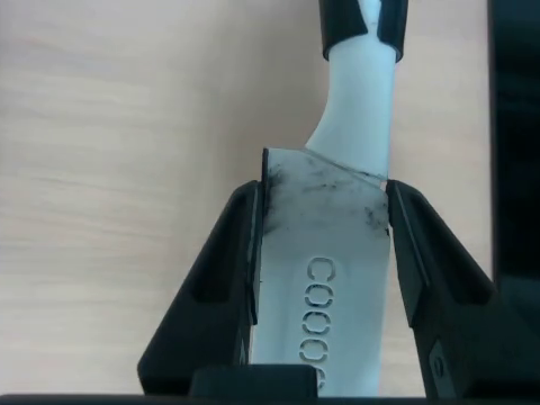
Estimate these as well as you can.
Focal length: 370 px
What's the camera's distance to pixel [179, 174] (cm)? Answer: approx. 24.7cm
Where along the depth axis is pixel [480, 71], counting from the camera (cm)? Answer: approx. 25.2cm
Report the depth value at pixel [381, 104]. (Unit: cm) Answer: approx. 13.6cm
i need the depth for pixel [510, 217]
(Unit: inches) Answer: approx. 8.7in
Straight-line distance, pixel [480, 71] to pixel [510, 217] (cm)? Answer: approx. 11.0cm
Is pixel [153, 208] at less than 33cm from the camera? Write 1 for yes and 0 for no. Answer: 1
